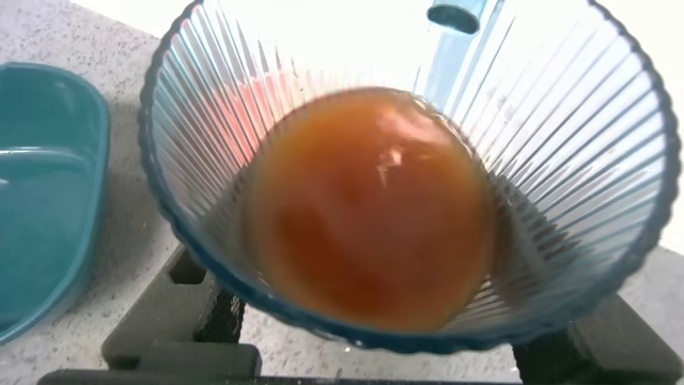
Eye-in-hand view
The depth at the surface at (18, 355) is 0.24 m.
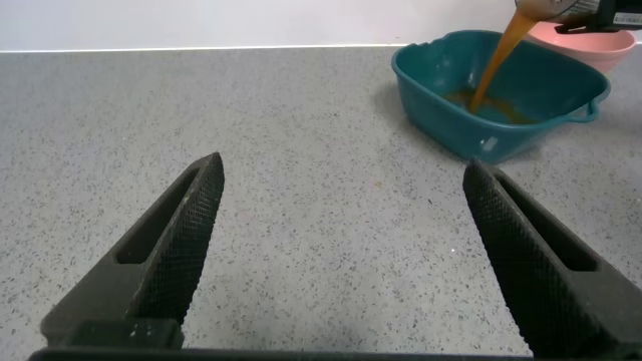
The depth at the surface at (34, 333) is 0.25 m.
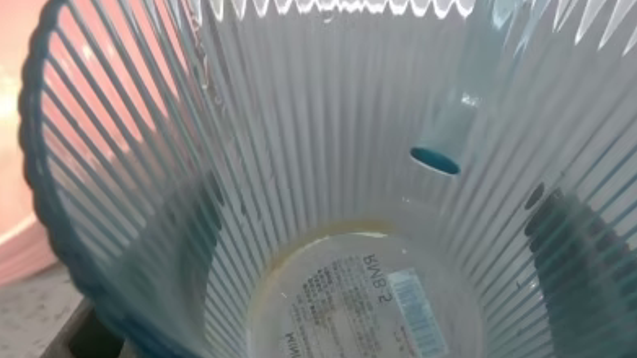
The depth at the surface at (18, 309) is 0.23 m.
